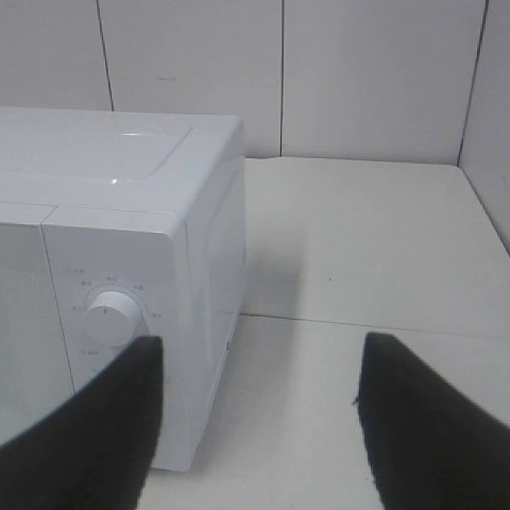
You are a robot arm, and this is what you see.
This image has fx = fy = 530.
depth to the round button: 371 mm.
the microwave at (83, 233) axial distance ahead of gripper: 242 mm.
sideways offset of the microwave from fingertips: Left: 117 mm.
